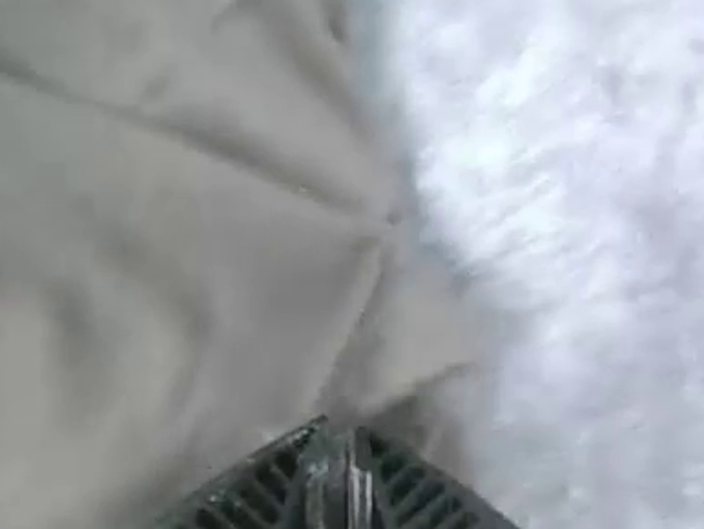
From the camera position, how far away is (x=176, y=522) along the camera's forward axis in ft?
0.335

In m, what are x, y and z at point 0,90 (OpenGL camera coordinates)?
(-0.056, 0.028, -0.139)

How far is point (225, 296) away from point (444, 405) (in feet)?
0.187

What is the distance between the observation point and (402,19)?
157 mm

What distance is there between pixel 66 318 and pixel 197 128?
0.130ft

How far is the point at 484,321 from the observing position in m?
0.172

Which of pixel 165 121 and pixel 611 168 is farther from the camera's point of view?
pixel 611 168

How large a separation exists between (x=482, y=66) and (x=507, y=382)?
0.066 metres

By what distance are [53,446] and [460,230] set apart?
0.086 metres

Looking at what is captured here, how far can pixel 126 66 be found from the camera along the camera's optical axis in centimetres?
14.0

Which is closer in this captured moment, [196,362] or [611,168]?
[196,362]

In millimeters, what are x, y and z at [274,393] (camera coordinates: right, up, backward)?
(-14, -23, -146)

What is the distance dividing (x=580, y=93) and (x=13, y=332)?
114 mm

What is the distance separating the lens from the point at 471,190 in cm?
16.5

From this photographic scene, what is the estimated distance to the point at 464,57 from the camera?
0.524ft

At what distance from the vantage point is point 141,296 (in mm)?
144

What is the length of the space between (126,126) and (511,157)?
0.073 meters

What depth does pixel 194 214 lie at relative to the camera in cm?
14.1

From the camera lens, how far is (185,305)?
0.144 m

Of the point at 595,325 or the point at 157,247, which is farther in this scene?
the point at 595,325

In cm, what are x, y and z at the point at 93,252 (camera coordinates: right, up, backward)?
(-4.3, 0.2, -14.3)
